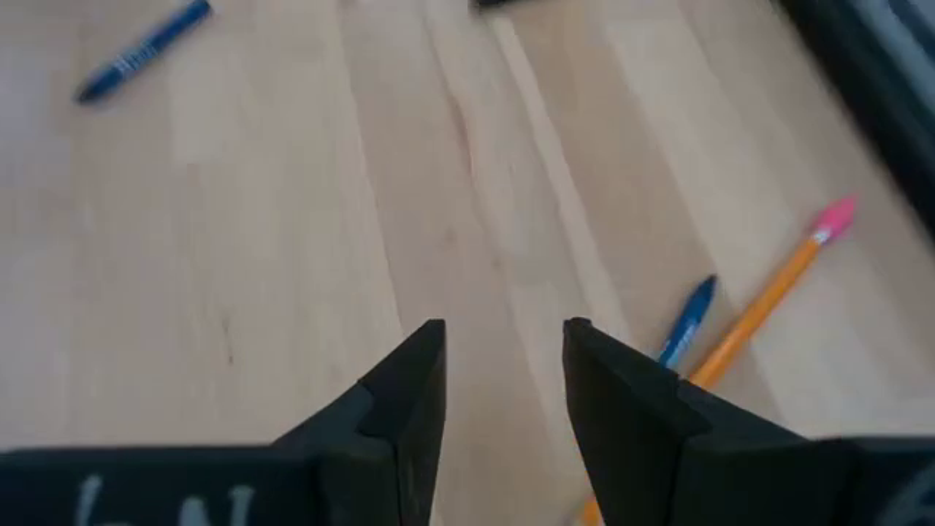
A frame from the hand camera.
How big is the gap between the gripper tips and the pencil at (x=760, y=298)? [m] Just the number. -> 0.151
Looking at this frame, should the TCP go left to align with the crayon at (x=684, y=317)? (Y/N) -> N
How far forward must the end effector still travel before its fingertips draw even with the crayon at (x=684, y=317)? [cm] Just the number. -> 8.7
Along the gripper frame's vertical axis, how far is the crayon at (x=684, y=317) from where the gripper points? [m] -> down: 0.038
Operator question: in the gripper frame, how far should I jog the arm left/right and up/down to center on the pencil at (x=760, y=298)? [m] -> right: 0.116; down: 0.031
